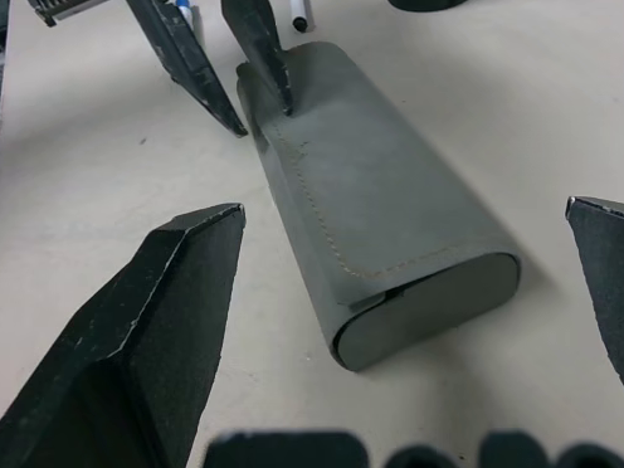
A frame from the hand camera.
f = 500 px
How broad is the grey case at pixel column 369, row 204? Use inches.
2.1 inches

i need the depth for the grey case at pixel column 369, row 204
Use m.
0.142 meters

